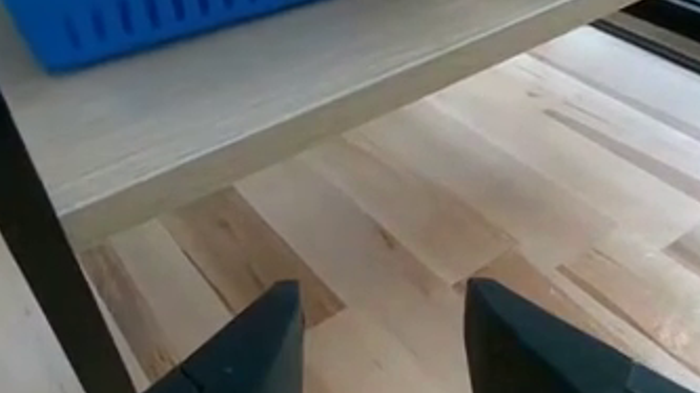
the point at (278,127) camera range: 16.4 centimeters
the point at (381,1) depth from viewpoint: 20.7 centimeters
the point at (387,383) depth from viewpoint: 28.3 centimeters
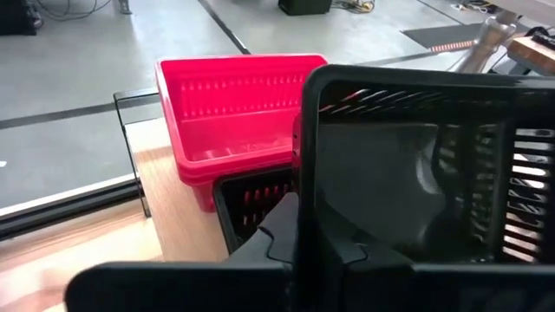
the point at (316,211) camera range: 8.6 centimeters
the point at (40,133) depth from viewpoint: 150.5 centimeters
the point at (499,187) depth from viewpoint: 17.8 centimeters
